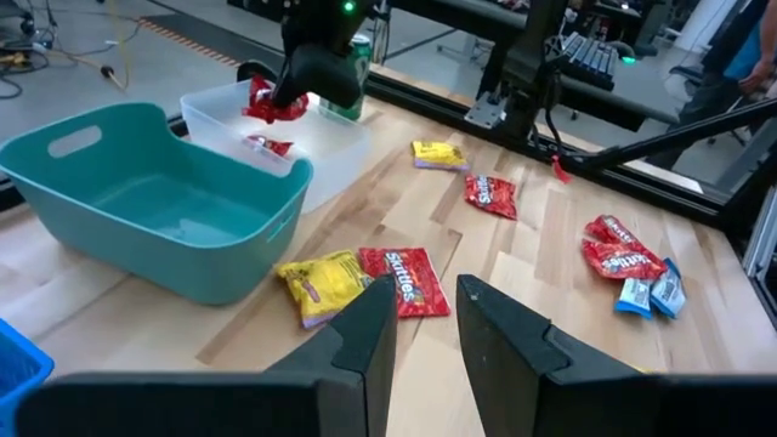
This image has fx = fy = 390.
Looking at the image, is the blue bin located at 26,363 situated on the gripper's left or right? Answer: Left, judging by the image.
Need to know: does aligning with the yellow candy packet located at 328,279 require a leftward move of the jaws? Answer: yes
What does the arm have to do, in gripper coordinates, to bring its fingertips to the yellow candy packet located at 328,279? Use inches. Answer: You'd move 2.5 inches left, 4.0 inches down and 7.8 inches forward.
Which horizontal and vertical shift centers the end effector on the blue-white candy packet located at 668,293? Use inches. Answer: That's 11.4 inches right and 6.4 inches down.
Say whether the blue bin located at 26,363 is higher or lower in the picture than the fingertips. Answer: The blue bin located at 26,363 is lower in the picture.
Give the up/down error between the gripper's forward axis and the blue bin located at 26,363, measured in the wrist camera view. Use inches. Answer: I'd say 3.1 inches down.
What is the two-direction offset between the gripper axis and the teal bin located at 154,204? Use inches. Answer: To center the teal bin located at 154,204 on the tool axis, the gripper moves 9.4 inches left and 2.2 inches down.
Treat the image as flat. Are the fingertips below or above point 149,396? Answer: The fingertips appear above point 149,396 in the image.
